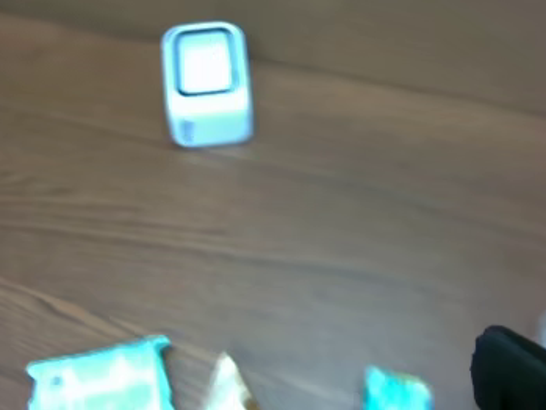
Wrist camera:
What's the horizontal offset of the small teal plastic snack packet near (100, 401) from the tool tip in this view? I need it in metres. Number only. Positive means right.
-0.111

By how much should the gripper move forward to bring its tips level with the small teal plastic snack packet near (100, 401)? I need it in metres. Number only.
0.232

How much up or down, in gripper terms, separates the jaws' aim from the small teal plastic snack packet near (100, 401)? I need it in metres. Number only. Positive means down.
+0.288

